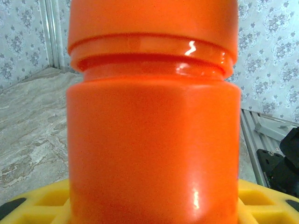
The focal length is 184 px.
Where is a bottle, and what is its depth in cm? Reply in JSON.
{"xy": [152, 140], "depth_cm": 4.6}
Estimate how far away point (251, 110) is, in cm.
67.8
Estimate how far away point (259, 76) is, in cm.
60.2
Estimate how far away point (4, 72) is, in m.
0.533
